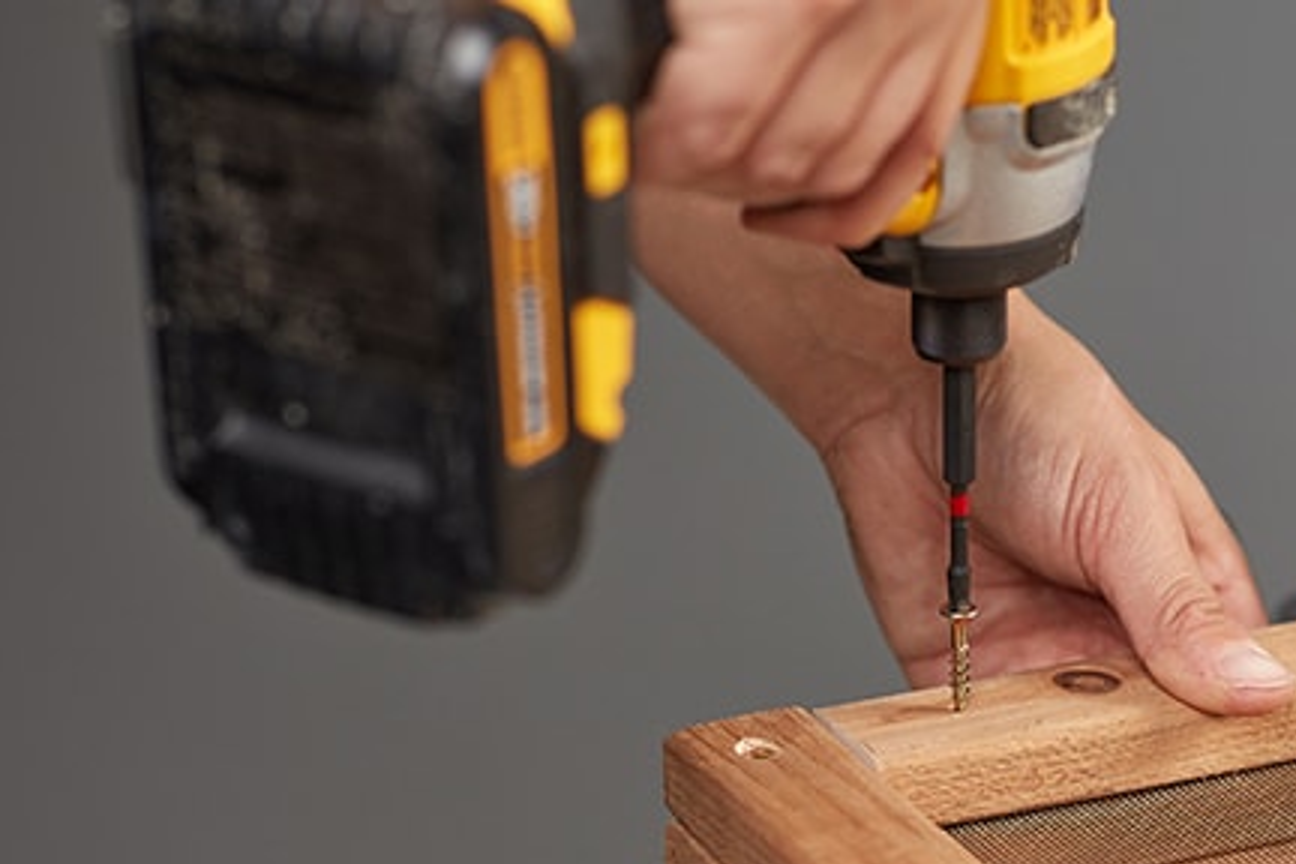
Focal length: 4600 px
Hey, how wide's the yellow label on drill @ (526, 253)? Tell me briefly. Probably around 1.1 cm.
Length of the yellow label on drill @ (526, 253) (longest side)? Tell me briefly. About 6.8 cm.
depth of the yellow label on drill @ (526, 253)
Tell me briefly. Estimated at 74.4 cm.
